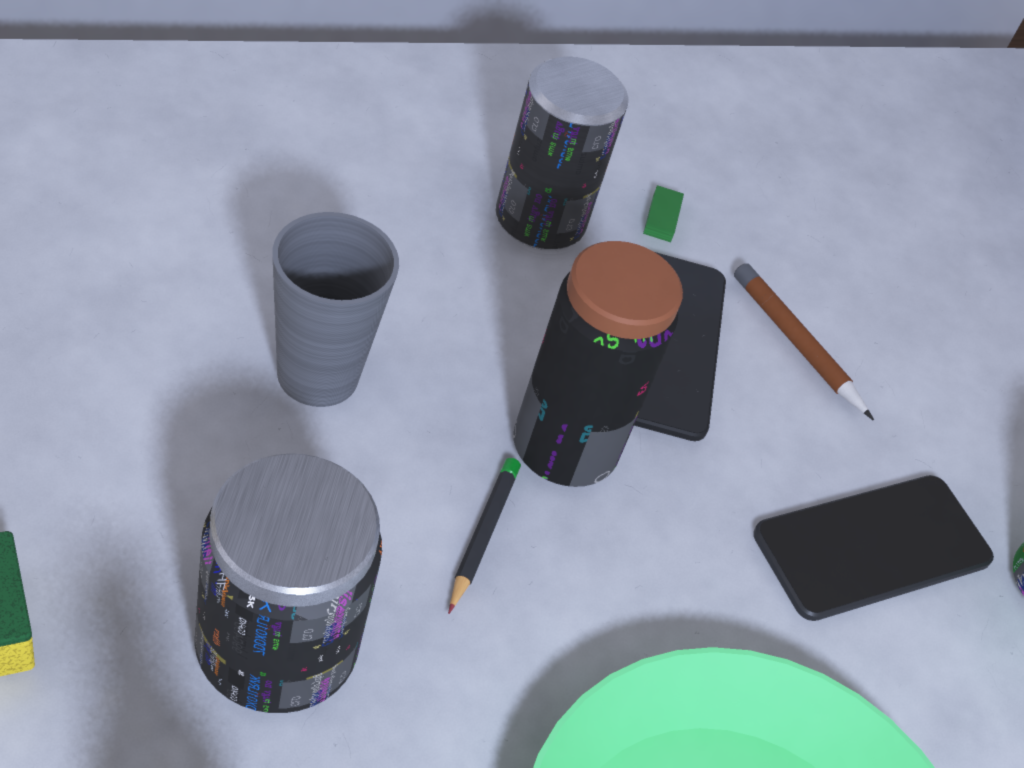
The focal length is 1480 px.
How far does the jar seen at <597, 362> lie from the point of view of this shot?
About 80.4 centimetres.

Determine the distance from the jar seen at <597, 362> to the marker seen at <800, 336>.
About 24.9 centimetres.

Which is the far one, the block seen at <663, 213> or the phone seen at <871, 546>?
The block.

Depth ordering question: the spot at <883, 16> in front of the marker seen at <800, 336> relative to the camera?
No.

